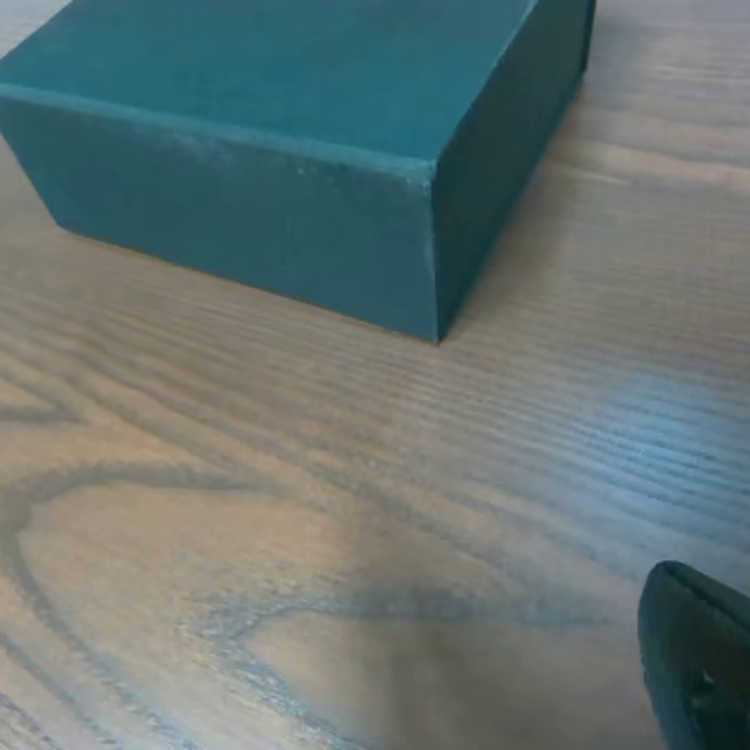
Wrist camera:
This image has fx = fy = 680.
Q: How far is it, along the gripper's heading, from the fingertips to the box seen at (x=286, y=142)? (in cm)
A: 15.0
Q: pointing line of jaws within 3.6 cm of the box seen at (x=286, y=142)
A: nope
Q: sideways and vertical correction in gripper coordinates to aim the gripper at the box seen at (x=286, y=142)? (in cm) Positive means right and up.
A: -0.5, 4.9
